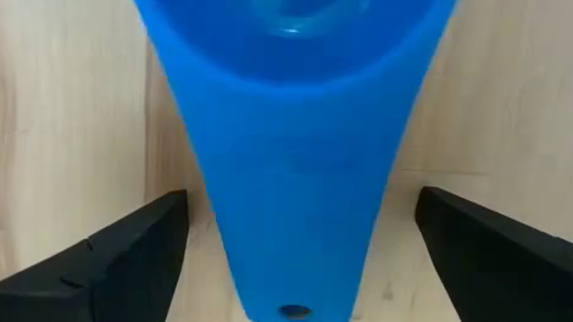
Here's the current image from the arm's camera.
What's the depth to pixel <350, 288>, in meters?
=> 0.100 m.
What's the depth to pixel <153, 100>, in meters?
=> 0.093 m.
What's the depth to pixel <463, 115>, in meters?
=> 0.101 m.
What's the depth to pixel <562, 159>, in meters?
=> 0.106 m.
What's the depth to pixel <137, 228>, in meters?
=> 0.079 m.
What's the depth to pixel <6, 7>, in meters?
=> 0.086 m.
